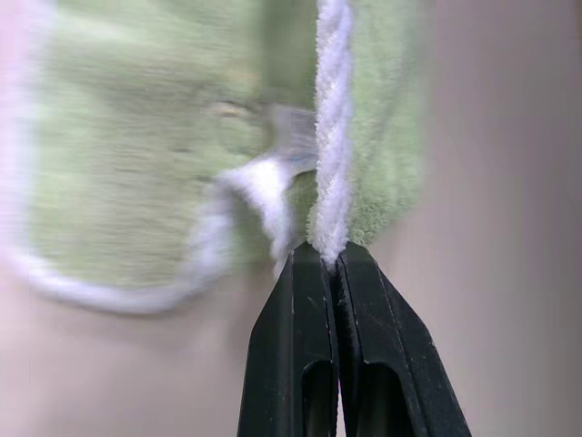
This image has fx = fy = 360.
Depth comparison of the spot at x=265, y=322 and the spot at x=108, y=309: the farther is the spot at x=108, y=309.
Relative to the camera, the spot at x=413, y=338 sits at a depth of 2.5 inches.
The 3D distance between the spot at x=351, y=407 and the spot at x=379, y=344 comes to 0.5 inches.
